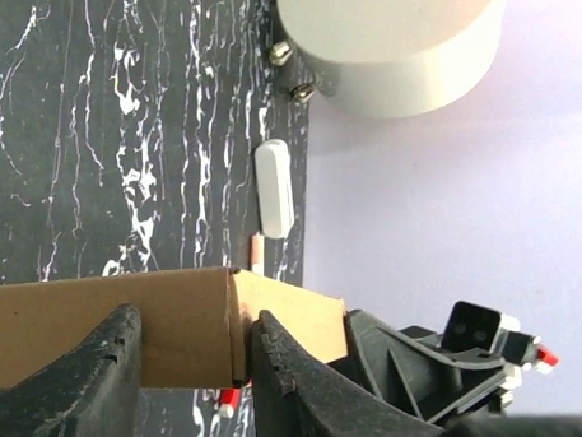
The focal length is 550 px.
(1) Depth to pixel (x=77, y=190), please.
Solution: Pixel (x=77, y=190) sits about 28.5 centimeters away.
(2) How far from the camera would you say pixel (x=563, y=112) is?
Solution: Roughly 83.3 centimeters.
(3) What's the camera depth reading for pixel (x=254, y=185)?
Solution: 60.1 centimeters or so.
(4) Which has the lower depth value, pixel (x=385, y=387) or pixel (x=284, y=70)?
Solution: Pixel (x=385, y=387) is closer.
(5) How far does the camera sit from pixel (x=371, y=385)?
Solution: Maybe 31.8 centimeters.
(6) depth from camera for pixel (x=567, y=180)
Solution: Maybe 81.5 centimeters.
